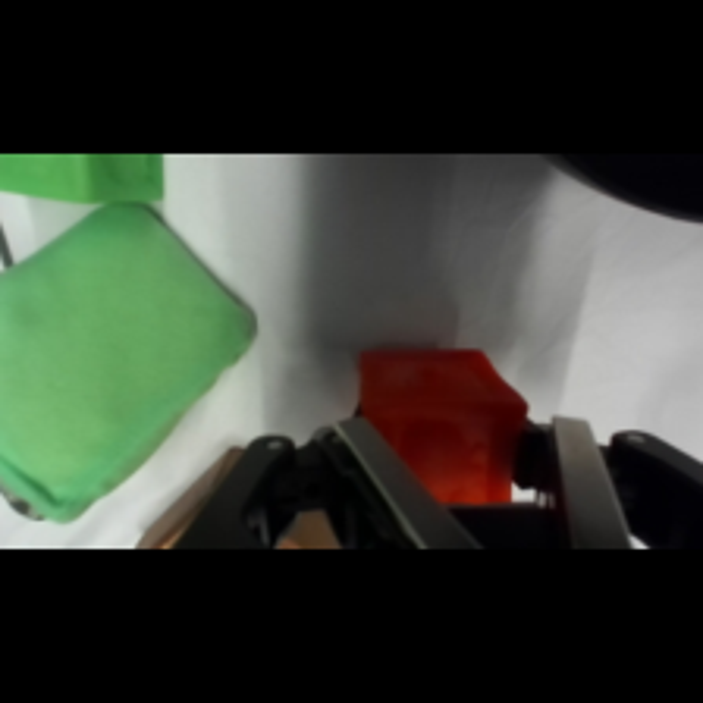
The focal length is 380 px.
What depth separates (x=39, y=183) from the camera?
0.111m

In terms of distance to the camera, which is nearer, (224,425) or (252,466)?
(252,466)

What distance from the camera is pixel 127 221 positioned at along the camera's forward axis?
14.9cm

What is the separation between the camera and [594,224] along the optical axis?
0.546 feet

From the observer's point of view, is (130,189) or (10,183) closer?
(10,183)

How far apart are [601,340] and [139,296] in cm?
20.8

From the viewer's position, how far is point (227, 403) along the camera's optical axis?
19.4 cm

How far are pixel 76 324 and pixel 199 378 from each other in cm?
4.5

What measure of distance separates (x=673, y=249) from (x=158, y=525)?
0.951 ft

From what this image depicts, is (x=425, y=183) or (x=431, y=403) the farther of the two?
(x=425, y=183)

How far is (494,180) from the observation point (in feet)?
0.522

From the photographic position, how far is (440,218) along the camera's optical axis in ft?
0.538

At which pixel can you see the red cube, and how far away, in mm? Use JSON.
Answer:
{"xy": [440, 422], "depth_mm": 123}

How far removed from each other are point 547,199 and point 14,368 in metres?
0.212

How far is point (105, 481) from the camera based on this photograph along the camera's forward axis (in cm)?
13.4

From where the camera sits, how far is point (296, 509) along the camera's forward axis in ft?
0.361

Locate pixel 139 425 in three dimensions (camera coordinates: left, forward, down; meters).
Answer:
(0.078, 0.139, 0.025)

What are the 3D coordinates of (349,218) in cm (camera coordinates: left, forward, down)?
(0.1, 16.3, -6.0)
